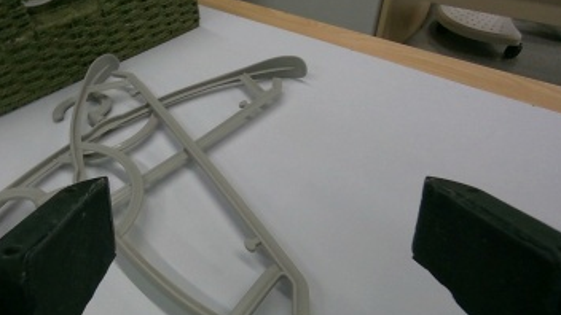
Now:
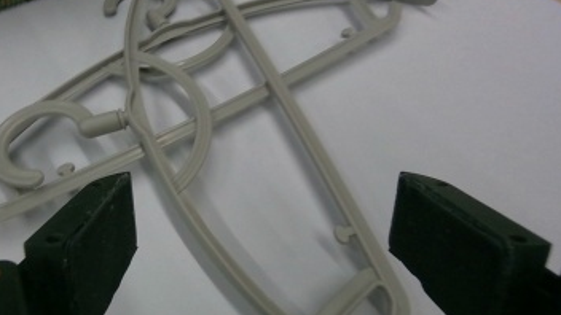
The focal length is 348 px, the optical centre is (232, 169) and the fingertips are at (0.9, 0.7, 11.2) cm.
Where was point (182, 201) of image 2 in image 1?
[123, 243]
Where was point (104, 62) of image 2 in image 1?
[55, 155]
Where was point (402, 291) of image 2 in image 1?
[300, 275]
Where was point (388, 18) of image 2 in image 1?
[272, 89]
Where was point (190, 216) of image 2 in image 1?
[130, 253]
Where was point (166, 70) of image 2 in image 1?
[106, 153]
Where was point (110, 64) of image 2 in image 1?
[60, 156]
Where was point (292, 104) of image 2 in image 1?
[205, 160]
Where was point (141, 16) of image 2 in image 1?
[83, 116]
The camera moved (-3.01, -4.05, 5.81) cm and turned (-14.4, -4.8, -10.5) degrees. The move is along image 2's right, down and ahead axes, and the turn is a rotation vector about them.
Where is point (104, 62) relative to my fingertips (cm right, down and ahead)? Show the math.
Same point in image 1: (55, 155)
Lens distortion: small
With the camera's turn undone = (55, 155) rotated by (14.4, 4.8, 10.5) degrees = (96, 37)
Disparity in y = 37 - 62 = -25 px
Pixels from centre = 37 - 169 = -132 px
Depth = (focal length * move down - pixels from centre * move ahead) / disparity = (348 * (-4.05) - (-132) * 5.81) / (-25) = (-1409.4 - (-766.92)) / (-25) = -642.48 / (-25) = 25.7 cm
Right of the camera = (x - centre x) * depth / focal length = (104 - 232) * 25.7 / 348 = -9.5 cm
Down from the camera = (y - centre y) * depth / focal length = (62 - 169) * 25.7 / 348 = -7.9 cm
From the fingertips = (right, down, depth) - fingertips = (-9.5, -7.9, 25.7) - (0.9, 0.7, 11.2) = (-10.4, -8.6, 14.5) cm
Between the fingers? no
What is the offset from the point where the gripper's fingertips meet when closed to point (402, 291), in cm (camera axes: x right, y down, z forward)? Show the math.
Same point in image 1: (300, 275)
Lens distortion: small
With the camera's turn undone = (300, 275) rotated by (14.4, 4.8, 10.5) degrees = (315, 199)
Disparity in y = 199 - 291 = -92 px
Pixels from centre = 199 - 169 = 30 px
Depth = (focal length * move down - pixels from centre * move ahead) / disparity = (348 * (-4.05) - 30 * 5.81) / (-92) = (-1409.4 - 174.3) / (-92) = -1583.7 / (-92) = 17.2 cm
Right of the camera = (x - centre x) * depth / focal length = (402 - 232) * 17.2 / 348 = 8.4 cm
Down from the camera = (y - centre y) * depth / focal length = (291 - 169) * 17.2 / 348 = 6.0 cm
From the fingertips = (right, down, depth) - fingertips = (8.4, 6.0, 17.2) - (0.9, 0.7, 11.2) = (7.5, 5.3, 6.0) cm
Between the fingers? no
